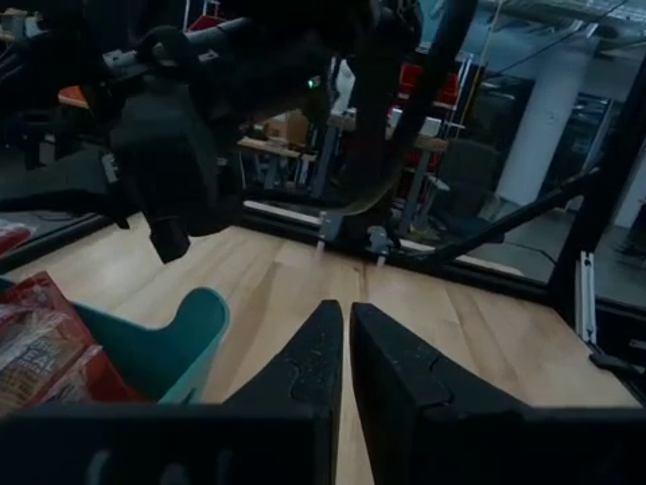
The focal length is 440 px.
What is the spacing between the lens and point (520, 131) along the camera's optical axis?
4713 mm

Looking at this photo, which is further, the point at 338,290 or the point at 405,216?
the point at 405,216

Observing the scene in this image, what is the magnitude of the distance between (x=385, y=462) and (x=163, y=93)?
198 millimetres

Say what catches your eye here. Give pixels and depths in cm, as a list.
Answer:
- basket (179, 330): 29.5 cm

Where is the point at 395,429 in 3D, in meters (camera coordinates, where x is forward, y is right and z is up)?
(0.071, 0.012, -0.030)

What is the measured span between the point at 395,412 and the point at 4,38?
3900 mm

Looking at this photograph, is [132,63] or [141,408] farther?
[132,63]

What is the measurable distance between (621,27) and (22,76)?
222.79 inches

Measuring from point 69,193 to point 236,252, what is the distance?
425 mm

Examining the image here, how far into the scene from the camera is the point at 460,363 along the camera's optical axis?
50.7cm

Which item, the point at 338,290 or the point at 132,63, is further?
the point at 338,290

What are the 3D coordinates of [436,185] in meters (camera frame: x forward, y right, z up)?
(3.166, 0.815, 0.411)

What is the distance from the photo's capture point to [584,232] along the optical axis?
0.70m

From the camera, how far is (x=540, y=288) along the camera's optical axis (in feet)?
2.54

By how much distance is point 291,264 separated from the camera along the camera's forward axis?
0.67m

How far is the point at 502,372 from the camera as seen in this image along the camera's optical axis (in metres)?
0.51

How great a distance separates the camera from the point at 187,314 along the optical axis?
292 millimetres

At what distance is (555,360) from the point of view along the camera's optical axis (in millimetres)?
574
